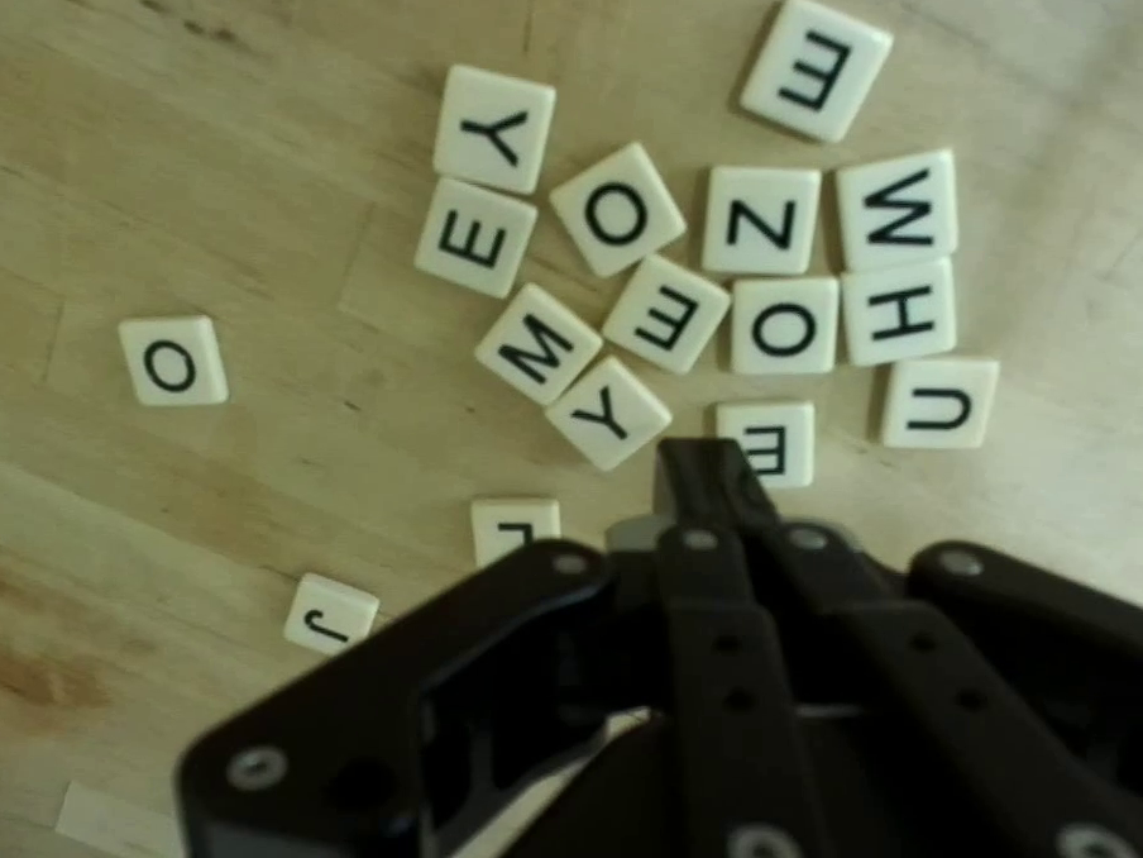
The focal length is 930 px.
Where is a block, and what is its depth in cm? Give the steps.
Pixel: (617, 210)
Edges: (571, 238), (664, 185)
Span in pixels = sqrt((664 - 571)^2 + (238 - 185)^2) = 107 px
Real span: about 1.9 cm
Distance from the camera = focal length * real span / span in pixels = 930 * 1.9 / 107 = 16.5 cm
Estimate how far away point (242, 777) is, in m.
0.08
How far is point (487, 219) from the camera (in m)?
0.17
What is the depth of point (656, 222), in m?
0.17
